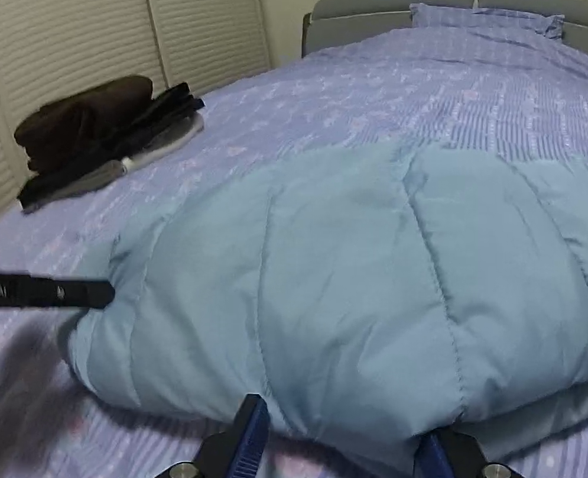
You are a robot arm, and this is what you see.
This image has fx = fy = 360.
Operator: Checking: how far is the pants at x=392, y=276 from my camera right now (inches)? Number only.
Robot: 4.7
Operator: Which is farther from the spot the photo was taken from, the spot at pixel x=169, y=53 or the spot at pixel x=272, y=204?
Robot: spot at pixel x=169, y=53
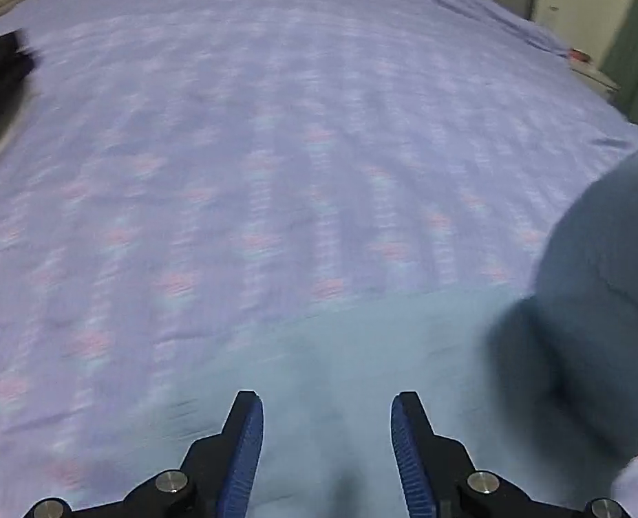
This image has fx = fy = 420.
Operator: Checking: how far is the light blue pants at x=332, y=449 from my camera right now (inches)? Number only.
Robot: 8.0
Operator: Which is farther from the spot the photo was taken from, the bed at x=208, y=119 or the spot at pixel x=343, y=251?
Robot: bed at x=208, y=119
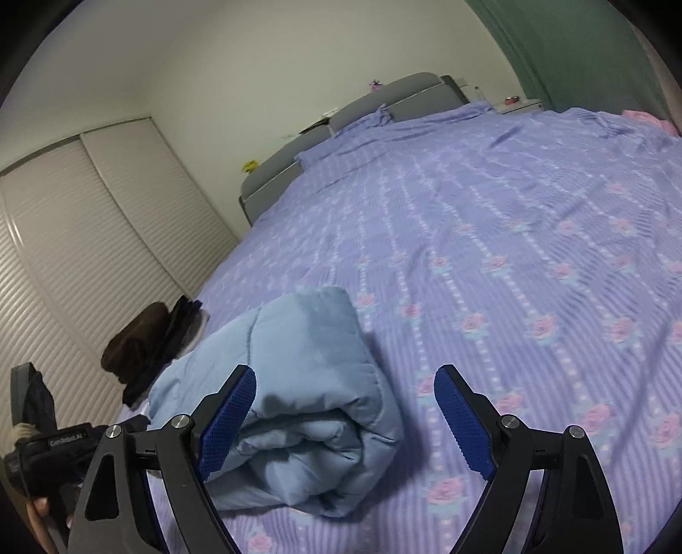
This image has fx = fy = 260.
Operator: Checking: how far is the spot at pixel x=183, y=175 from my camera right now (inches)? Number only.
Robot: 78.9
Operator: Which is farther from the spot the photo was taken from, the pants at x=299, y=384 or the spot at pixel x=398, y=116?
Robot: spot at pixel x=398, y=116
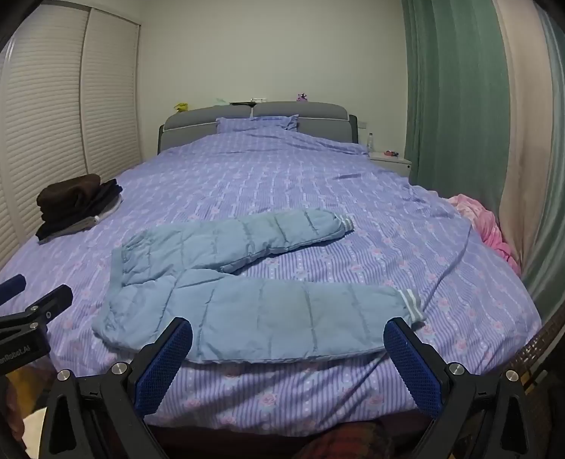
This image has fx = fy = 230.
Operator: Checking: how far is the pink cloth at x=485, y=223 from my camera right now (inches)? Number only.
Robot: 34.8
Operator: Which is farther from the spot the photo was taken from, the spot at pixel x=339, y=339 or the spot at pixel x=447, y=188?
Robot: spot at pixel x=447, y=188
